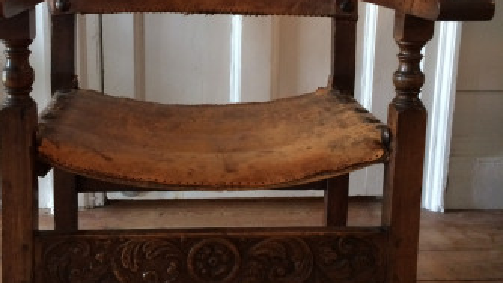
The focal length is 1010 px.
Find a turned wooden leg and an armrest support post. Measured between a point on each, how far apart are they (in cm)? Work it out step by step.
Turned wooden leg: pixel (17, 222), depth: about 154.7 cm
Armrest support post: pixel (17, 57), depth: about 150.9 cm
Gap in the image plane: about 25.1 cm
Depth gap = 154.7 - 150.9 = 3.8 cm
Straight-line distance = sqrt(gap in the image plane^2 + depth gap^2) = sqrt(25.1^2 + 3.8^2) = 25.4 cm
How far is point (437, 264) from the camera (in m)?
2.190
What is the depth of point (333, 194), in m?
2.023
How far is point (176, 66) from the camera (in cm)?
241.4
